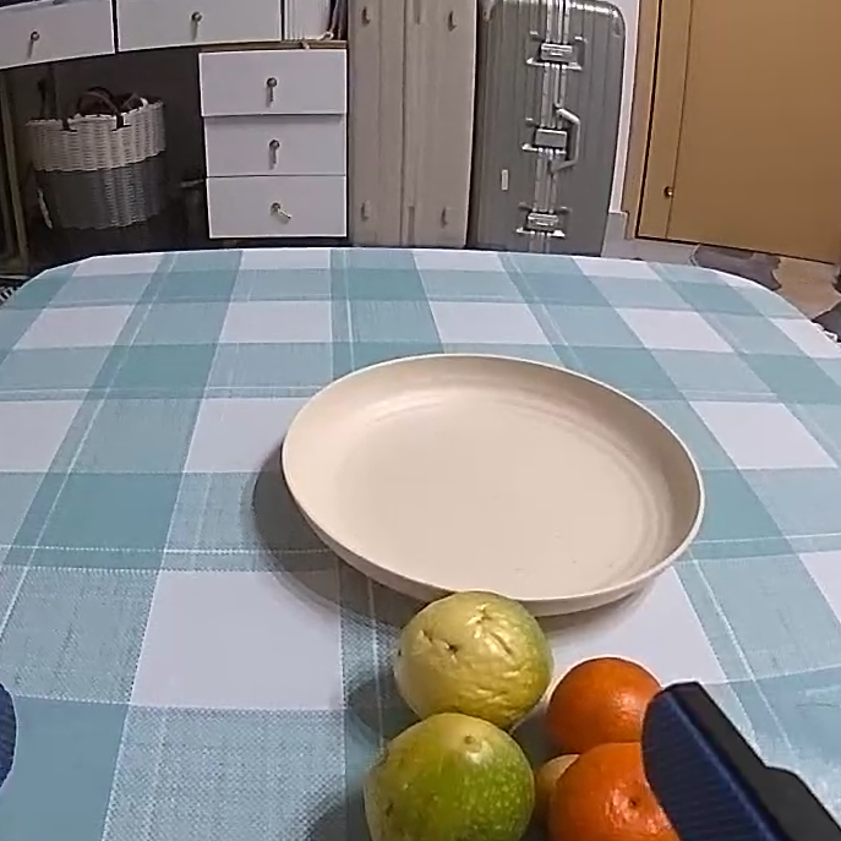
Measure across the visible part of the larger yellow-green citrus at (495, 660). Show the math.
True size ≈ 5.0 cm
Edges: (396, 647), (551, 668)
Size in pixels = √((551 - 396)² + (668 - 647)²) = 156 px
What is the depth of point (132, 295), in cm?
57.5
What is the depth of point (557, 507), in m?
0.34
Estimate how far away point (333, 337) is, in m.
0.51
